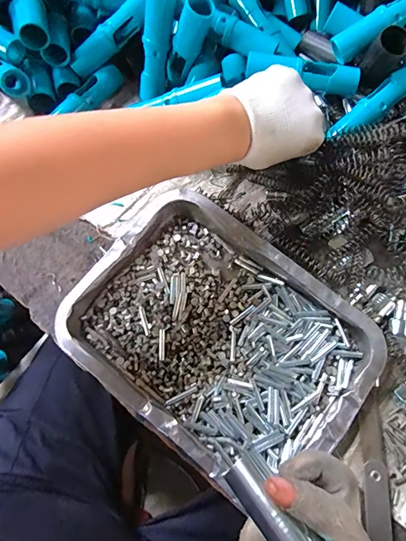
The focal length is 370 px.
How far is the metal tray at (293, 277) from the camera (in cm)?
32.9
